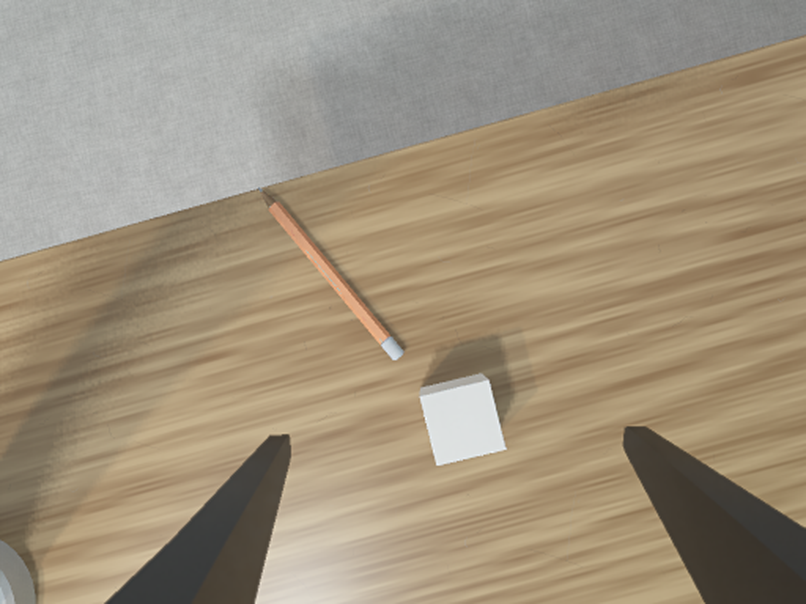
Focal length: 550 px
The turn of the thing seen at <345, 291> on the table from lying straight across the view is 50°.
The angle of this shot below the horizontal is 87°.
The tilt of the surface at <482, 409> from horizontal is 0°.
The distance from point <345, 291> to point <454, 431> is 4.3 inches.
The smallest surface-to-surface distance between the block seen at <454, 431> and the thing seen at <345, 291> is 0.9 inches.
